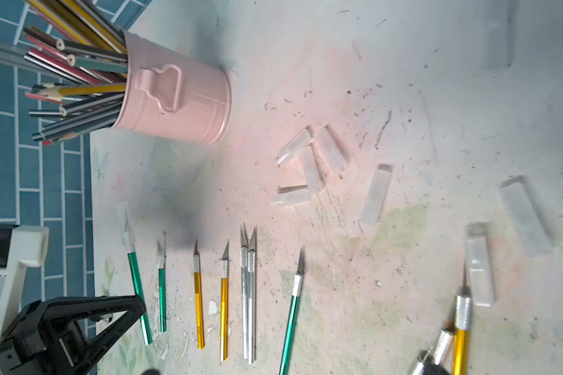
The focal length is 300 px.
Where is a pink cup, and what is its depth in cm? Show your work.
Position in the image: (175, 106)
Edge pixels: (126, 81), (230, 101)
Size in the image = sqrt((230 - 126)**2 + (101 - 81)**2) = 106 px
Actual size ~ 11.4 cm
Depth = focal length * actual size / size in the image = 300 * 11.4 / 106 = 32.3 cm
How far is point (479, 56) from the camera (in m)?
0.19
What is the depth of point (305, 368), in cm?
28.8
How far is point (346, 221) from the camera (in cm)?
25.8
